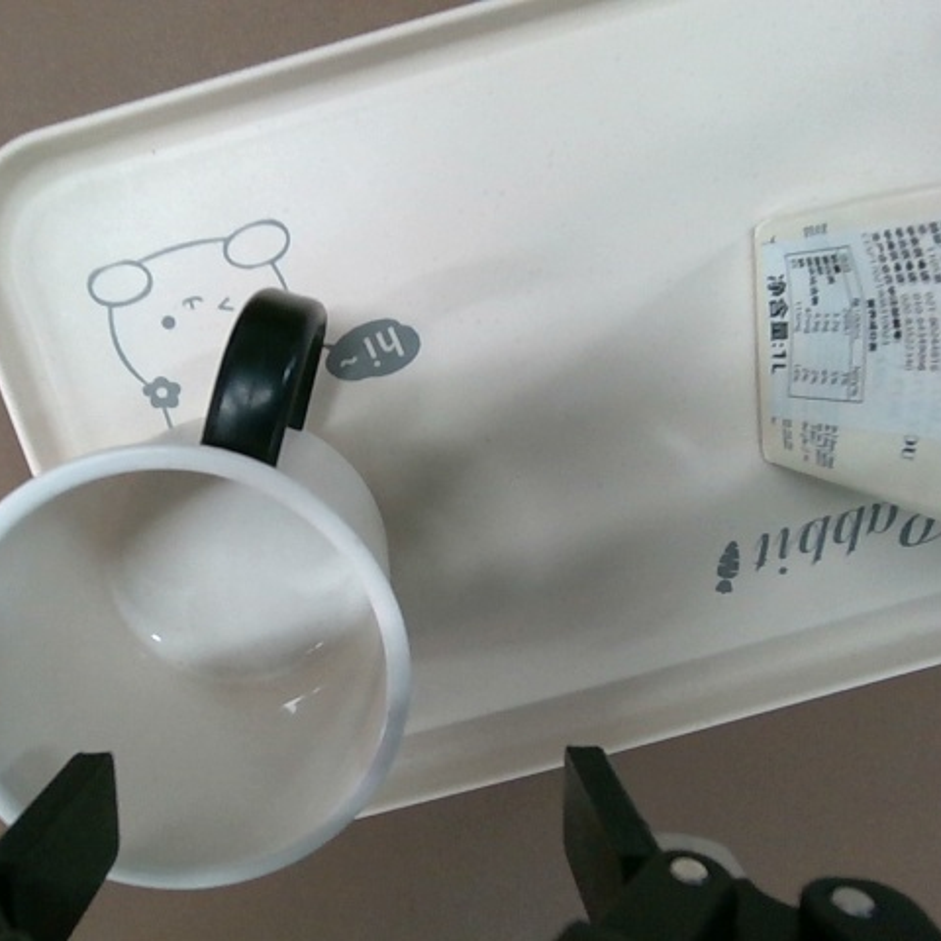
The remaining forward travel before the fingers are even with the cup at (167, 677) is 4.5 centimeters.
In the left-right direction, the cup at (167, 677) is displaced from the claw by 5.2 centimeters left.
